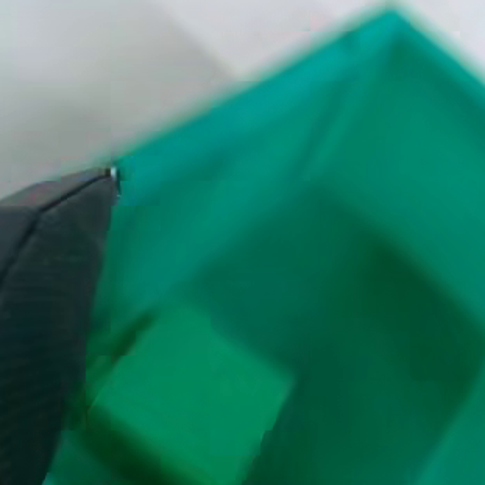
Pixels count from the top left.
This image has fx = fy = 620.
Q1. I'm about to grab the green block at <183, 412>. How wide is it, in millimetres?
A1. About 43 millimetres.

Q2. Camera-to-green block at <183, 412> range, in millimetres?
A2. About 158 millimetres.

